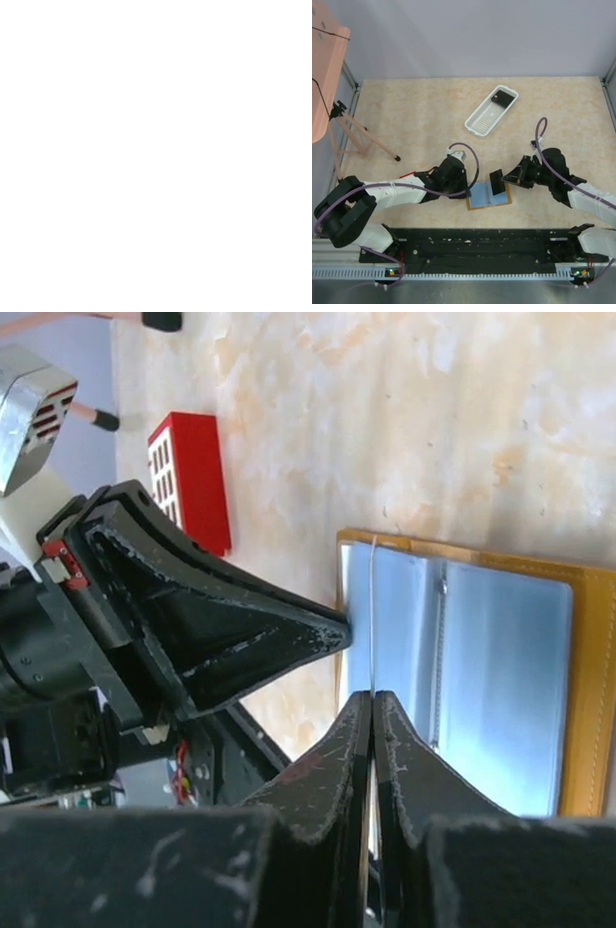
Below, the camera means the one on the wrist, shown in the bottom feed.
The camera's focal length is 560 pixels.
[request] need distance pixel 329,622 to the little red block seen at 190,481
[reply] Roughly 19.0 cm
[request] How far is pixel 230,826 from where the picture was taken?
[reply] Roughly 3.4 cm
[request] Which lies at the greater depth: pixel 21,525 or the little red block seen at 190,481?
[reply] The little red block seen at 190,481
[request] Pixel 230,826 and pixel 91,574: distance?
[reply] Roughly 20.2 cm
